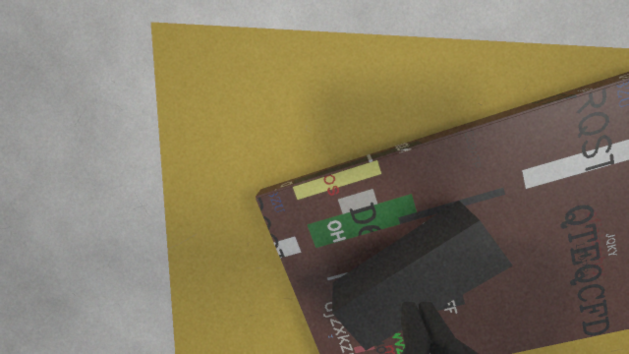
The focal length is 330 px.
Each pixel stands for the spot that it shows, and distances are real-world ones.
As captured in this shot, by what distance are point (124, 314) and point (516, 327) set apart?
0.802 feet

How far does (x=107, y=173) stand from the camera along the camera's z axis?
19.1 cm

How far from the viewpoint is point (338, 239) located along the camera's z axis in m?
0.177

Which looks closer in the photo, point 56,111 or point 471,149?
point 471,149

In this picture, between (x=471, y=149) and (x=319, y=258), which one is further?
(x=319, y=258)

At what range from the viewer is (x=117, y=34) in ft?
0.554

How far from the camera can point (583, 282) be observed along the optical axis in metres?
0.174

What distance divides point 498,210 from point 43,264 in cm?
27.6

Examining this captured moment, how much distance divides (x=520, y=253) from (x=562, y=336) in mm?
61

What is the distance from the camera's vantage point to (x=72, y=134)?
18.5 cm

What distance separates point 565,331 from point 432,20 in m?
0.185

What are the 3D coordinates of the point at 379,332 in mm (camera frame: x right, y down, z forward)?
(32, 77, 161)

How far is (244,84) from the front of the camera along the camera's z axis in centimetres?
17.1

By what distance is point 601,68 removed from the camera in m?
0.158

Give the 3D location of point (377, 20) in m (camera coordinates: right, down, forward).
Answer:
(0.031, -0.076, 0.159)

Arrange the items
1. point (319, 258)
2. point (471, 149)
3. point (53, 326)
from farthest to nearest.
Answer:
point (53, 326) > point (319, 258) > point (471, 149)

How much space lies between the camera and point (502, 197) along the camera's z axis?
0.540 feet
